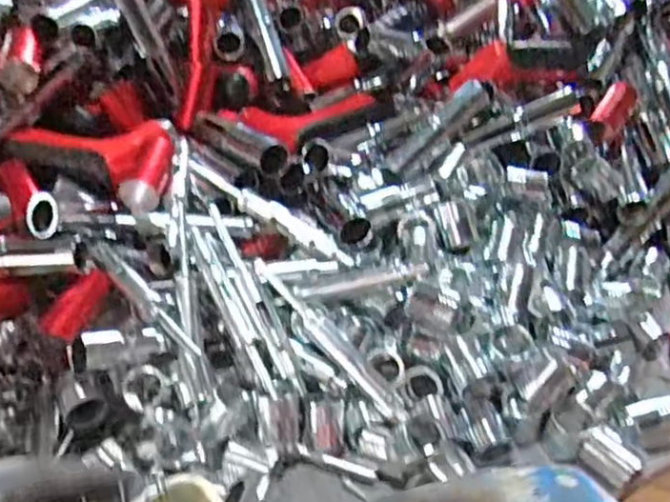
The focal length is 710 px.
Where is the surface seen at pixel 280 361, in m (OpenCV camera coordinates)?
(-0.037, 0.076, 0.481)

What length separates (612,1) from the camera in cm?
75.1

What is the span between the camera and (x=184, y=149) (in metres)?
0.61

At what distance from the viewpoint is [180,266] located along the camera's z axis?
0.52 meters

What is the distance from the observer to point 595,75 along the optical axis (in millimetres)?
726

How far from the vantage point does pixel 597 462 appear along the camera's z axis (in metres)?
0.46

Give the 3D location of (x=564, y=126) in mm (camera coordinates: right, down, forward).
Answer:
(210, -114, 653)

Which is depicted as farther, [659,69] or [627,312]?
[659,69]

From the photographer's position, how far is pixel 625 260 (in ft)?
2.01

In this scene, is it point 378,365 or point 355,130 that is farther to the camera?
point 355,130

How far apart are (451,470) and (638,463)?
0.12m

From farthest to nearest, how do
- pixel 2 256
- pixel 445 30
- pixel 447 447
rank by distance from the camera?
pixel 445 30
pixel 2 256
pixel 447 447

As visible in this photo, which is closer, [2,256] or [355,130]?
[2,256]

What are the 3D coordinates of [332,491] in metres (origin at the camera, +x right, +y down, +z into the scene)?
(-0.002, 0.156, 0.458)

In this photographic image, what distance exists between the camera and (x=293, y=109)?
0.69 meters

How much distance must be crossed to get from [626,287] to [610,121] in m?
0.20

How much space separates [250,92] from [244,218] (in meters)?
0.17

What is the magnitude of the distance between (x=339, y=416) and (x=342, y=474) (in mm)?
38

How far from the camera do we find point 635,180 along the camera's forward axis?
2.042 ft

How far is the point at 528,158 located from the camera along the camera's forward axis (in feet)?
2.09

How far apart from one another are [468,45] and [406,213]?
0.933 ft

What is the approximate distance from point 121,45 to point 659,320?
20.95 inches

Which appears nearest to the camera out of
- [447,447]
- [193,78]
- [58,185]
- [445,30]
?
[447,447]
